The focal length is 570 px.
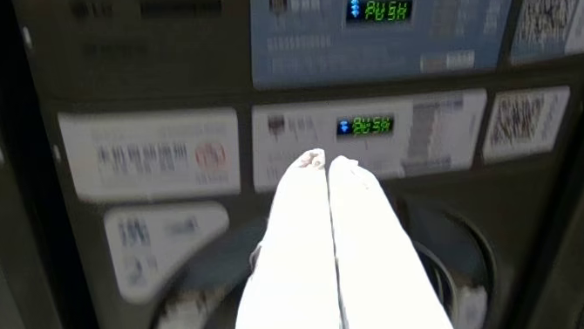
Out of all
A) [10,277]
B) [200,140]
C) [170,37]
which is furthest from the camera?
[10,277]

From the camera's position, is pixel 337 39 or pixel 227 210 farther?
pixel 227 210

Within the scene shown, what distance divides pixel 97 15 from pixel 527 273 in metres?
0.788

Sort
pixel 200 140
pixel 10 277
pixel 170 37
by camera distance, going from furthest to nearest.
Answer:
pixel 10 277
pixel 200 140
pixel 170 37

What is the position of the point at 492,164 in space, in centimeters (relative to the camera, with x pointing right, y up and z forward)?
(26.4, -0.1, 76.8)

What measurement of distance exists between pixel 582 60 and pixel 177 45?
1.584 feet

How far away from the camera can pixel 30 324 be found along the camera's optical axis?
77.4 cm

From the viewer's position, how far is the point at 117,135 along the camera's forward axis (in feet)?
2.059

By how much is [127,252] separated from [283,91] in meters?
0.288

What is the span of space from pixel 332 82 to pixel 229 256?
27.2 cm

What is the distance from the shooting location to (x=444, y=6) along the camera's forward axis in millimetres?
622

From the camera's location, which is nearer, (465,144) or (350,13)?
(350,13)

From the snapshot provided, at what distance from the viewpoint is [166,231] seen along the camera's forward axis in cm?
70.9

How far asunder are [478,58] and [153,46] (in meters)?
0.358

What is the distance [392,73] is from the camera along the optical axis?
0.650m

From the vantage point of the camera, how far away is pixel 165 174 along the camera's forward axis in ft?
2.183

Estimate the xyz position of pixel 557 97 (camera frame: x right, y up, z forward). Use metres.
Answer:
(0.331, 0.082, 0.734)

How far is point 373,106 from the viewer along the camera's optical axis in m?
0.668

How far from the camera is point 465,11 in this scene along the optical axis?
63.2 centimetres

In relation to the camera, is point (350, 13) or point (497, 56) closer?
point (350, 13)

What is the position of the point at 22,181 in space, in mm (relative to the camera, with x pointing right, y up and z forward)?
(-323, -20, 679)

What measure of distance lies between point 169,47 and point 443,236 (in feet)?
1.546

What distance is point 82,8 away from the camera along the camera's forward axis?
551 millimetres
